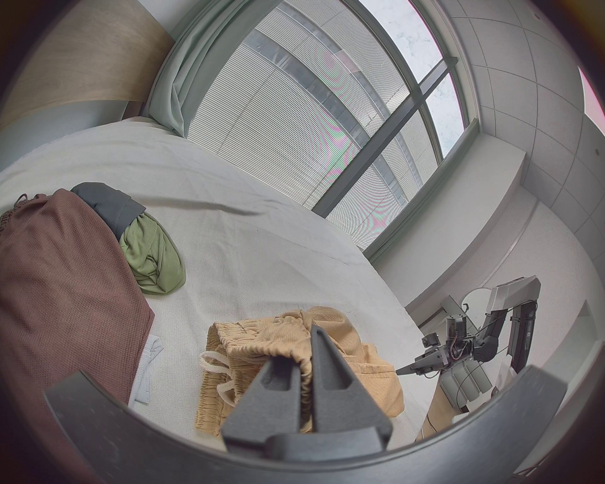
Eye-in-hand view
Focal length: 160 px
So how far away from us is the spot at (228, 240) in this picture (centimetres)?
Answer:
The spot at (228, 240) sits about 39.1 centimetres away.
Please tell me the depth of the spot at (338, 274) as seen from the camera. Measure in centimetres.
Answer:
It's about 68.8 centimetres away.
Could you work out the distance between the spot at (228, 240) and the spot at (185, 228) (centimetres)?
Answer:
About 11.0 centimetres.
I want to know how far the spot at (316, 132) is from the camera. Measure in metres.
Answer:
I'd estimate 1.106 metres.
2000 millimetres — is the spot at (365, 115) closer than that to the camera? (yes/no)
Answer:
yes
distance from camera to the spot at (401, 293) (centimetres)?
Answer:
It's about 174.8 centimetres away.
